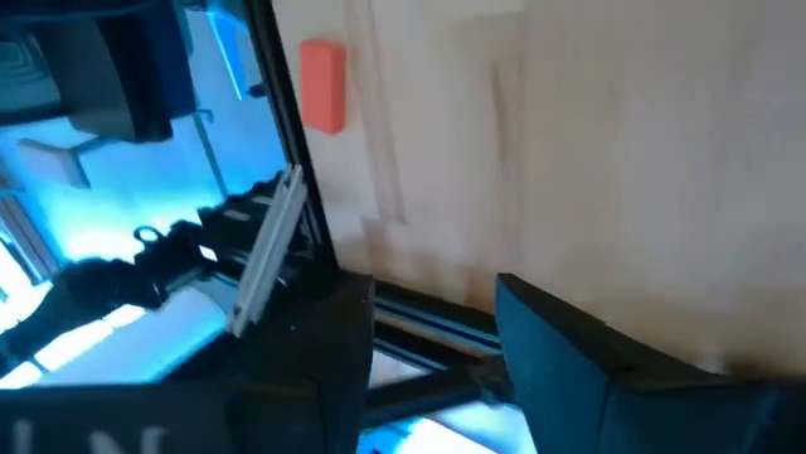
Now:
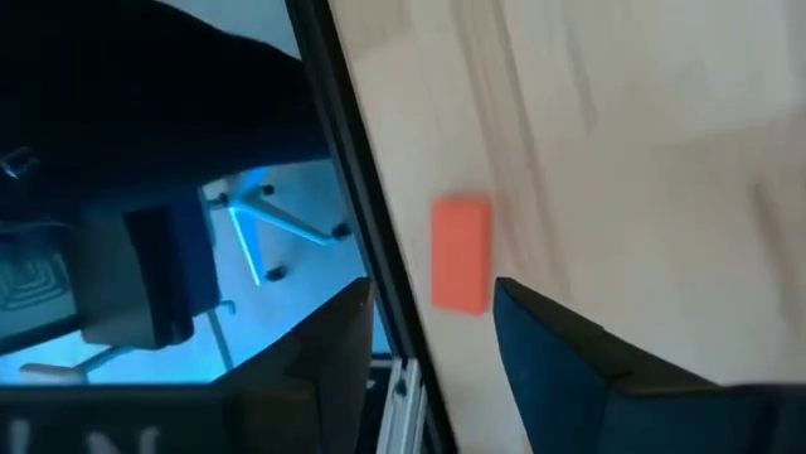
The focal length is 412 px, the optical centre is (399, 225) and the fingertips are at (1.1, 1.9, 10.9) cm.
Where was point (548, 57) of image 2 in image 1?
out of view
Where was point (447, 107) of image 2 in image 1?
out of view
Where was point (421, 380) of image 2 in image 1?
[303, 178]
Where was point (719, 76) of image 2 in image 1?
out of view
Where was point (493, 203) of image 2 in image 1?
[346, 53]
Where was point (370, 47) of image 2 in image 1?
out of view
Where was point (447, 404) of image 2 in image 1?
[321, 195]
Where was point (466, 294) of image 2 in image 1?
[325, 118]
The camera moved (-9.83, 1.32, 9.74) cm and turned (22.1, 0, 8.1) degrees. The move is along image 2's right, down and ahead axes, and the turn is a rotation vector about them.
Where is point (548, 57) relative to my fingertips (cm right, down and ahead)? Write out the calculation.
In image 1: out of view, so can't triangulate
Depth by eye ≈ 18.8 cm
Right of the camera = (x - centre x) · depth / focal length = (548 - 399) · 18.8 / 412 = 6.8 cm
Down from the camera = (y - centre y) · depth / focal length = (57 - 225) · 18.8 / 412 = -7.7 cm
Offset = (right, down, depth) - fingertips = (6.8, -7.7, 18.8) - (1.1, 1.9, 10.9) = (5.7, -9.6, 7.9) cm
Between the fingers? no
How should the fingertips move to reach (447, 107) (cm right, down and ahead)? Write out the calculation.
In image 1: out of view, so can't triangulate
Depth by eye ≈ 22.0 cm
Right of the camera = (x - centre x) · depth / focal length = (447 - 399) · 22.0 / 412 = 2.6 cm
Down from the camera = (y - centre y) · depth / focal length = (107 - 225) · 22.0 / 412 = -6.3 cm
Offset = (right, down, depth) - fingertips = (2.6, -6.3, 22.0) - (1.1, 1.9, 10.9) = (1.5, -8.2, 11.1) cm
Between the fingers? no
